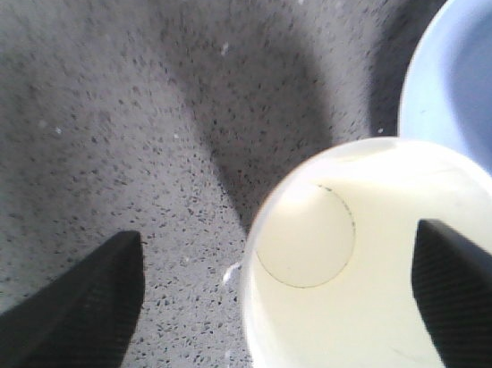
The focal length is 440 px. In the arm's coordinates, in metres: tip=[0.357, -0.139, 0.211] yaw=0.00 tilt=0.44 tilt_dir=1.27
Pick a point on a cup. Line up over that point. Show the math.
Cup: at (328, 305)
Going straight down, the gripper lands at: (267, 238)
Offset right in the image ≈ 0.042 m
Offset up in the image ≈ -0.047 m
Image right, in the arm's axes = (cos(yaw), sin(yaw)) = (cos(0.00), sin(0.00)) = (1.000, 0.000)
Image up, in the arm's axes = (-sin(yaw), cos(yaw)) = (0.000, 1.000)
Move = offset right × image right + offset up × image up = 0.042 × (1.000, 0.000) + (-0.047) × (0.000, 1.000) = (0.042, -0.047) m
New position = tip + move = (0.357, -0.139) + (0.042, -0.047) = (0.399, -0.186) m
Length of the move = √(0.042² + (-0.047)²) = 0.063 m
Lined up already (within 0.02 m)? 0.063 ≥ 0.02, so no
